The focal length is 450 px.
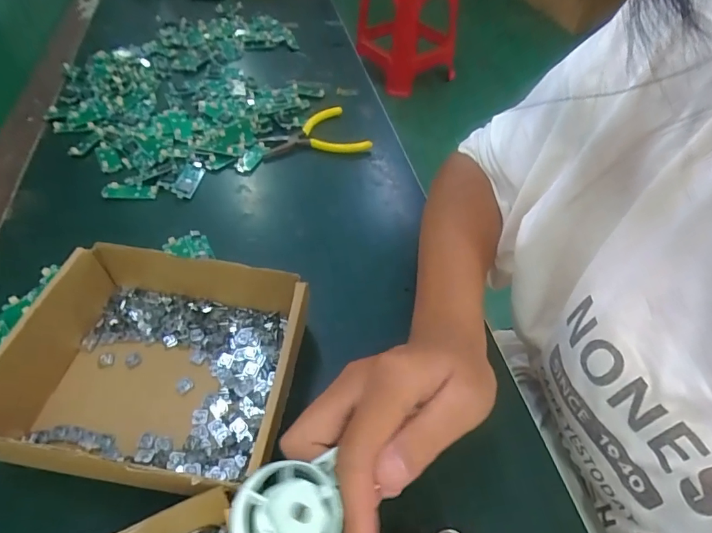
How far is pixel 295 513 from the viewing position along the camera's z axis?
16.3 cm

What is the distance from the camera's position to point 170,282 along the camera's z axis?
0.334 m

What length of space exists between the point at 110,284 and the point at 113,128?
228mm

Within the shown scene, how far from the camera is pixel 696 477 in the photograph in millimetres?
230

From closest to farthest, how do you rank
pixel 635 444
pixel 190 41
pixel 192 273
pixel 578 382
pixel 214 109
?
pixel 635 444 < pixel 578 382 < pixel 192 273 < pixel 214 109 < pixel 190 41

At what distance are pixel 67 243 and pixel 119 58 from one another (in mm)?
315

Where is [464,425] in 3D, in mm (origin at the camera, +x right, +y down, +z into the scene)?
(50, 74, 207)

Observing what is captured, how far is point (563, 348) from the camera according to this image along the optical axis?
305mm

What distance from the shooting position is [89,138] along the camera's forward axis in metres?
0.484

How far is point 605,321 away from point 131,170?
44.2 centimetres

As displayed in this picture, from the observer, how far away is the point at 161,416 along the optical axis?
0.361 metres

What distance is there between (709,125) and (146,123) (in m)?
0.495

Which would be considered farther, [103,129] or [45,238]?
[103,129]

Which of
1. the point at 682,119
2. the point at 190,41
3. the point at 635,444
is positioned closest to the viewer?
the point at 682,119

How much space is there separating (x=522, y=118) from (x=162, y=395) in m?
0.357

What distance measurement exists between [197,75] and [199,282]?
0.388 m

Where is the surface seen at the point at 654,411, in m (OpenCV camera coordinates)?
(0.162, 0.078, 0.243)

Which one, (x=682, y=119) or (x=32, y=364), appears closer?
(x=682, y=119)

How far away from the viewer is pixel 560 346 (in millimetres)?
310

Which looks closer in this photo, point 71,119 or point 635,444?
point 635,444

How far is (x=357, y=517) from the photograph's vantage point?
6.97 inches

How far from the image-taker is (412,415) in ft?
0.658

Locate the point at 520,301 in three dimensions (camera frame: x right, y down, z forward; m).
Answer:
(0.127, 0.027, 0.348)
